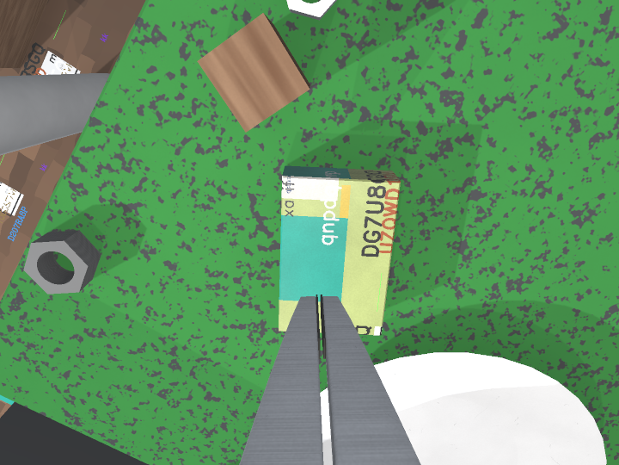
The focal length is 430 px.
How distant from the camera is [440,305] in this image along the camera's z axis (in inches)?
10.63

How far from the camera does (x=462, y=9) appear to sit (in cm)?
21.1

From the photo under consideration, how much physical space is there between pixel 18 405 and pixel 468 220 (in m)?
0.646

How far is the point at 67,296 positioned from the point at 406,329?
214 mm

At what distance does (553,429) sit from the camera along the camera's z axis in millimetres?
288

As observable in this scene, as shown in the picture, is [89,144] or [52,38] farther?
[52,38]

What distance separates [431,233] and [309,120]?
3.79 inches

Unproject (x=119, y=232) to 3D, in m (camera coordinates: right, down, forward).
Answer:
(-0.112, 0.000, 0.254)

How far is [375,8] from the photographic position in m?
0.211

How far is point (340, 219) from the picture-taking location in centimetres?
22.3

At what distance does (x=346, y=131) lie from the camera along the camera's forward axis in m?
0.232

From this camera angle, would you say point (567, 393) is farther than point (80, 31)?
No

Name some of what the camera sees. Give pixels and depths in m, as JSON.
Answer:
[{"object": "block", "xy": [254, 72], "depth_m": 0.176}, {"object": "nut", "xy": [52, 271], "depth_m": 0.254}, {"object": "box", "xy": [337, 240], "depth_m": 0.228}]

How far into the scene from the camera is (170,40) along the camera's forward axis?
0.710 feet

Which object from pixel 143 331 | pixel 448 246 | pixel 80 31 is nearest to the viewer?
pixel 448 246

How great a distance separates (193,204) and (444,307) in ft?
0.543

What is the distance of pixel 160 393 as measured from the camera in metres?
0.296

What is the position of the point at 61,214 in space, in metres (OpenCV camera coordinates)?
(-0.144, -0.010, 0.250)
